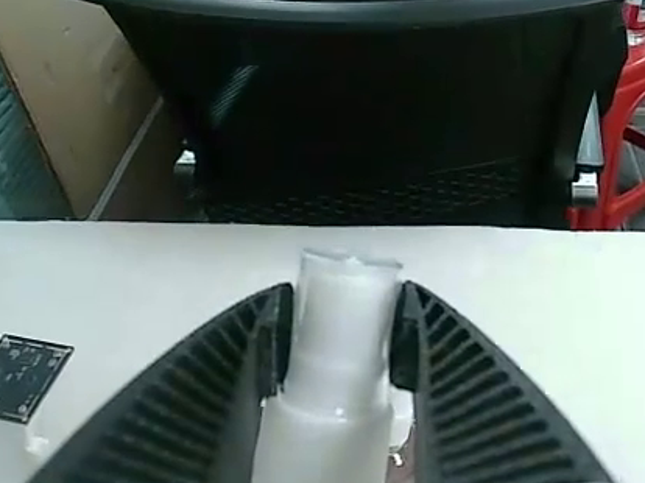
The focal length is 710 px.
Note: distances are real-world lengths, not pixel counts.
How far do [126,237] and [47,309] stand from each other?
9.3 cm

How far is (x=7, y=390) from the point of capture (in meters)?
0.30

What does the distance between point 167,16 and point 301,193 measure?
27.3 cm

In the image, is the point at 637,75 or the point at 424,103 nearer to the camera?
the point at 424,103

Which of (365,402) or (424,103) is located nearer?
(365,402)

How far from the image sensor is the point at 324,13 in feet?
1.86

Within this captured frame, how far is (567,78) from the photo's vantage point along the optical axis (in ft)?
2.13

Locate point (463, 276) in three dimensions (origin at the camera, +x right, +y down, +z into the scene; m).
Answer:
(0.112, 0.028, 0.564)

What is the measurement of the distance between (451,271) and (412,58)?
195mm

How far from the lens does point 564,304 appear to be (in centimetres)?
53.2

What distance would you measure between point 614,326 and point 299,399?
0.43 m

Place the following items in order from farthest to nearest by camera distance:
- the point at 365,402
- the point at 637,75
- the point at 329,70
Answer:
the point at 637,75 > the point at 329,70 > the point at 365,402

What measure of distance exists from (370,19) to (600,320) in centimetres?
29.1

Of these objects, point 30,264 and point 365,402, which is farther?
point 30,264

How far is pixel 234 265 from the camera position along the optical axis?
59.4 centimetres

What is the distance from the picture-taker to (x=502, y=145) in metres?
0.73

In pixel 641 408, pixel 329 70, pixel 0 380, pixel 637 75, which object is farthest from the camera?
pixel 637 75

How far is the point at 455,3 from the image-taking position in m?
0.55

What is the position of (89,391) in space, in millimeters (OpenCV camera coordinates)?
(-166, 106, 518)

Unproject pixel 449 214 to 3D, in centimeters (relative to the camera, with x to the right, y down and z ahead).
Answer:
(14.3, -3.1, 79.1)

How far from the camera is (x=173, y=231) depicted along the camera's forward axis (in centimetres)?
63.7

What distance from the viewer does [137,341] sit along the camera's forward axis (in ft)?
1.79

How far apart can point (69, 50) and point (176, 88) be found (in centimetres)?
73.9
